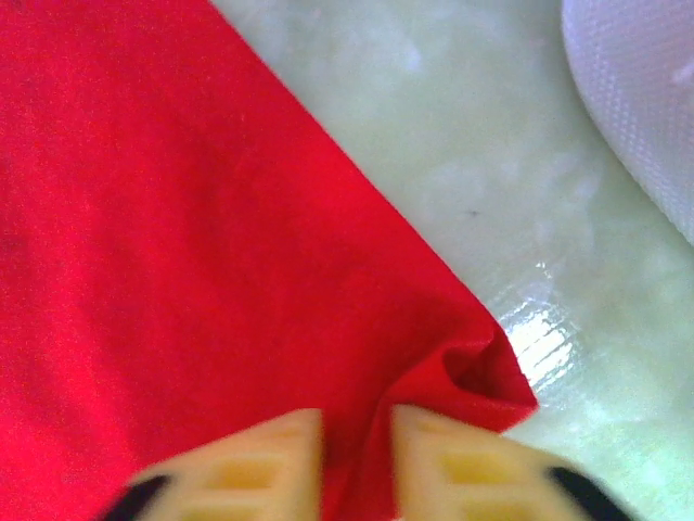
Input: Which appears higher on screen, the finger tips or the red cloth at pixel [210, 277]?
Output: the red cloth at pixel [210, 277]
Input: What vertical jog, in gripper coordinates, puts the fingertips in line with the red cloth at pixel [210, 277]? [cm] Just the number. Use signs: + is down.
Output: -3.0
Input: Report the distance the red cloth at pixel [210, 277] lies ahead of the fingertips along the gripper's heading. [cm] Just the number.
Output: 1.3
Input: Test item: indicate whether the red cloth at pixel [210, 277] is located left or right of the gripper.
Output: left
